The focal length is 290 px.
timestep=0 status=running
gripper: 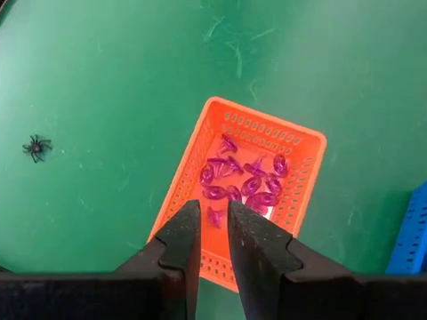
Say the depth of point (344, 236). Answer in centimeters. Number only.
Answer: 29.9
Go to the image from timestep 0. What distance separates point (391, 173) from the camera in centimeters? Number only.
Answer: 31.5
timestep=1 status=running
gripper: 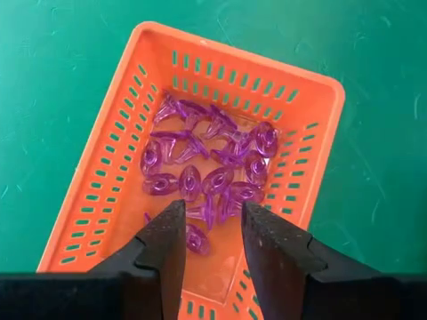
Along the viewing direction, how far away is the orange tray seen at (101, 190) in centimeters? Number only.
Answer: 15.7
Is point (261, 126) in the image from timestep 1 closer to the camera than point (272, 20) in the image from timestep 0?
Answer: Yep
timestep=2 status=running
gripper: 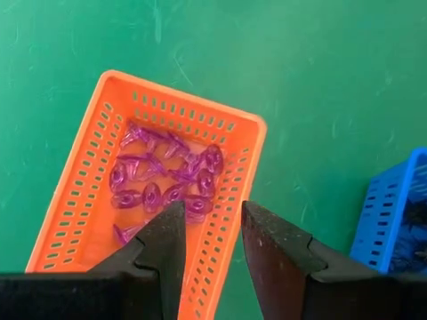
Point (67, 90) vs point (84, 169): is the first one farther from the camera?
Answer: Yep
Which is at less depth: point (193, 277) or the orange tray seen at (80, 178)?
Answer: orange tray seen at (80, 178)
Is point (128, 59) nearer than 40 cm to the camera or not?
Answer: Yep
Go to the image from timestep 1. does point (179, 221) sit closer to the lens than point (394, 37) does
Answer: Yep
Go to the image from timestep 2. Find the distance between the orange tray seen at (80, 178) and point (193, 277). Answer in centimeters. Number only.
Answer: 11.1
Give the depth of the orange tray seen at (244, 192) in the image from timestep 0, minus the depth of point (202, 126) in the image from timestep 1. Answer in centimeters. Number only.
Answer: 10.4
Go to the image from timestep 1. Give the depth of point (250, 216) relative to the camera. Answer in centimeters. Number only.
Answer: 9.3
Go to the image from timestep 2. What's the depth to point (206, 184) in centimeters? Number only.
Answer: 23.1
